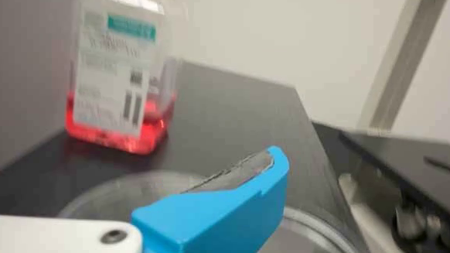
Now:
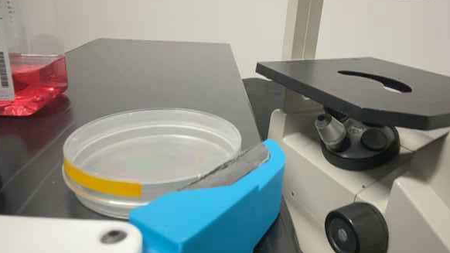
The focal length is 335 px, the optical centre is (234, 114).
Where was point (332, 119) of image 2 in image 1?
[415, 209]
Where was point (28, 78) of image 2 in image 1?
[153, 119]
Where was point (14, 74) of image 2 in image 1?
[144, 115]
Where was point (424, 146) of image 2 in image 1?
out of view
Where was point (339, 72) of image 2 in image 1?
[425, 158]
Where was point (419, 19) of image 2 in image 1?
out of view
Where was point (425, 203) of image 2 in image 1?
out of view
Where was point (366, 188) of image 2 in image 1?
out of view
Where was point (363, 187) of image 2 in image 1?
out of view
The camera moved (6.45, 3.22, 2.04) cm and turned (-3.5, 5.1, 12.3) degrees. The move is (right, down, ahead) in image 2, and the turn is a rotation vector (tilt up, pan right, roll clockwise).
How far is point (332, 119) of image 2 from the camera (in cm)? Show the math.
Match in image 1: (415, 209)
Lens distortion: small
Corrected for the turn = (415, 209) rotated by (3.5, -5.1, -12.3) degrees = (389, 149)
Shift in x = 389 - 332 = 57 px
Pixels from centre = 389 - 234 = 155 px
Depth = (focal length * move right - pixels from centre * move ahead) / shift = (335 * 6.45 - 155 * 2.04) / 57 = (2160.75 - 316.2) / 57 = 1844.55 / 57 = 32.4 cm
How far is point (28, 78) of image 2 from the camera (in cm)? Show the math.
Match in image 1: (153, 119)
Lens distortion: small
Corrected for the turn = (153, 119) rotated by (3.5, -5.1, -12.3) degrees = (122, 119)
Shift in x = 122 - 28 = 94 px
Pixels from centre = 122 - 234 = -112 px
Depth = (focal length * move right - pixels from centre * move ahead) / shift = (335 * 6.45 - (-112) * 2.04) / 94 = (2160.75 - (-228.48)) / 94 = 2389.23 / 94 = 25.4 cm
